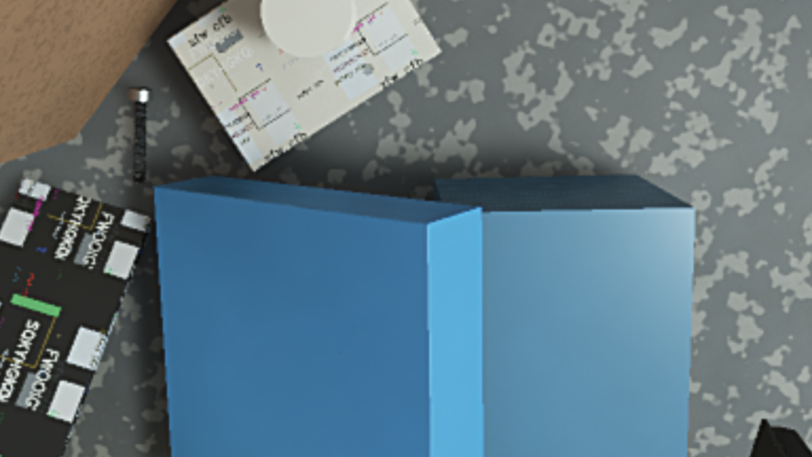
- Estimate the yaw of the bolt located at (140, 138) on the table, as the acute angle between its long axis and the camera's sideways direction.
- 86 deg.
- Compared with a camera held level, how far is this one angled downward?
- 77 deg.
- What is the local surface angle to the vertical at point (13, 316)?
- 61 deg.
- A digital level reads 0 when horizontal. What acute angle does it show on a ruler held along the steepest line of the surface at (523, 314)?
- 0 deg.
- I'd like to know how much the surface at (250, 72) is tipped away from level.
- 0 deg.
